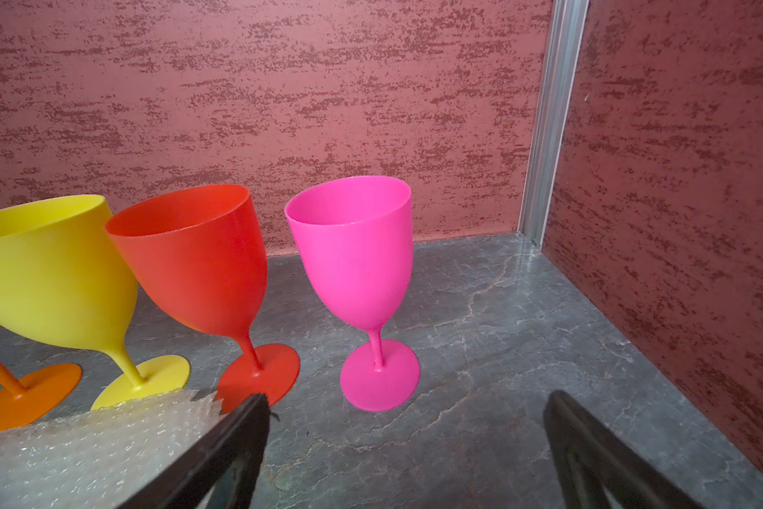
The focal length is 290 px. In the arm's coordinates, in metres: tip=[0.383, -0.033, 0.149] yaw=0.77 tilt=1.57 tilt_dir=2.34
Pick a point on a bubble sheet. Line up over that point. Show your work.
Bubble sheet: at (83, 460)
Going straight down, the gripper lands: below the image
Error right in the image ~ -0.225 m
Error up in the image ~ 0.050 m
Image right, in the arm's axes = (cos(yaw), sin(yaw)) = (cos(0.77), sin(0.77)) = (0.718, 0.696)
Image up, in the arm's axes = (-sin(yaw), cos(yaw)) = (-0.696, 0.718)
Move = error right * image right + error up * image up = -0.225 * (0.718, 0.696) + 0.050 * (-0.696, 0.718) = (-0.196, -0.121) m
Target = tip + move = (0.383, -0.033) + (-0.196, -0.121) = (0.187, -0.154) m
Distance to move = sqrt((-0.196)**2 + (-0.121)**2) = 0.230 m
Lined up before moving (within 0.02 m)? 0.230 >= 0.02, so no
